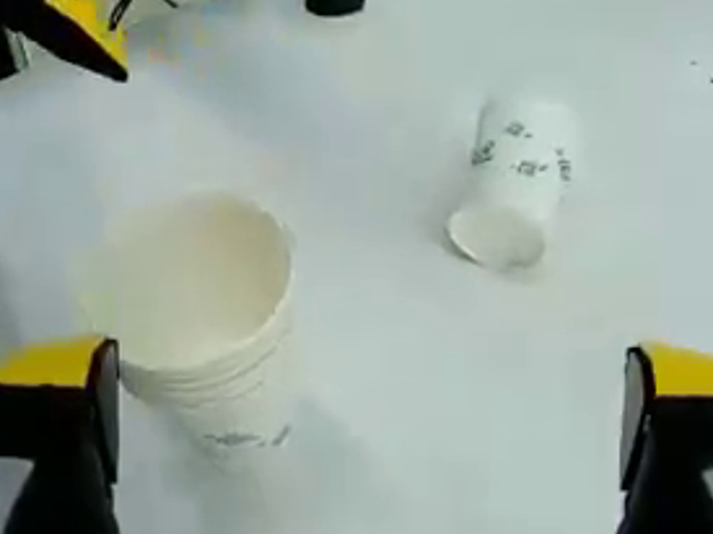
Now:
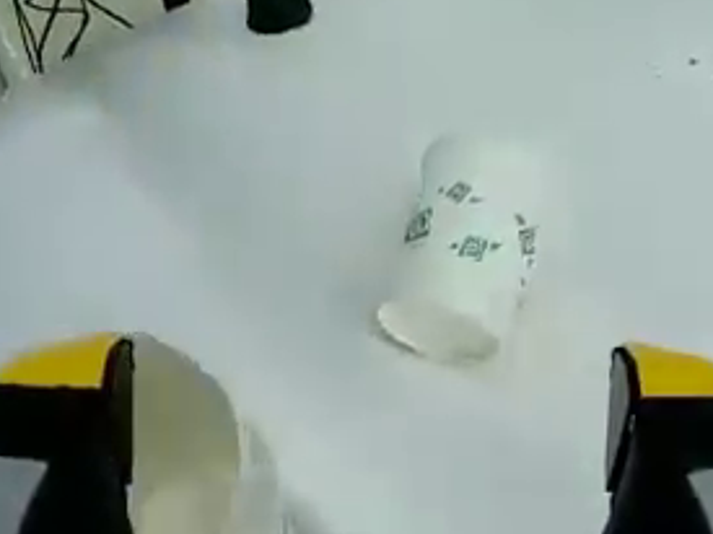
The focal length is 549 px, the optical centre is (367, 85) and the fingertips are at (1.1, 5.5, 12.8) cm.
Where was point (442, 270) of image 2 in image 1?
[504, 185]
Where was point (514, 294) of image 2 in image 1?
[555, 213]
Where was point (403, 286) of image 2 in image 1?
[473, 196]
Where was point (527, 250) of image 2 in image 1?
[564, 177]
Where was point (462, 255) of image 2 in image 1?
[520, 173]
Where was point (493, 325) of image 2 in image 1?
[544, 230]
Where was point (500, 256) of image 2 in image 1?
[547, 176]
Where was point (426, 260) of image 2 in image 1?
[491, 177]
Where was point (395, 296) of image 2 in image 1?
[466, 205]
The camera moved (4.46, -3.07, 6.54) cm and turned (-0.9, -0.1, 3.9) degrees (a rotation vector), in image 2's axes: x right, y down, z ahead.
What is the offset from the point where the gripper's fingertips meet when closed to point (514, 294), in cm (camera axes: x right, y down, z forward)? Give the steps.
Match in image 1: (555, 213)
Lens distortion: too large to triangulate
Depth ≈ 20.4 cm
Right of the camera ≈ 5.9 cm
Down from the camera ≈ 8.4 cm
Offset = (right, down, depth) - fingertips = (5.9, 8.4, 20.4) - (1.1, 5.5, 12.8) = (4.8, 2.9, 7.6) cm
Between the fingers? no
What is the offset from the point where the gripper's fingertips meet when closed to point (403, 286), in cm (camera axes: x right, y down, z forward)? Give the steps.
Match in image 1: (473, 196)
Lens distortion: small
Without the rotation = (473, 196) rotated by (0.9, 0.1, -3.9) degrees = (481, 180)
Shift in y = 180 - 286 = -106 px
Pixels from centre = 180 - 85 = 95 px
Depth = (focal length · move down - pixels from centre · move ahead) / shift = (549 · (-3.07) - 95 · 6.54) / (-106) = (-1685.43 - 621.3) / (-106) = -2306.73 / (-106) = 21.8 cm
Right of the camera ≈ 1.5 cm
Down from the camera ≈ 8.4 cm
Offset = (right, down, depth) - fingertips = (1.5, 8.4, 21.8) - (1.1, 5.5, 12.8) = (0.4, 2.9, 9.0) cm
Between the fingers? no
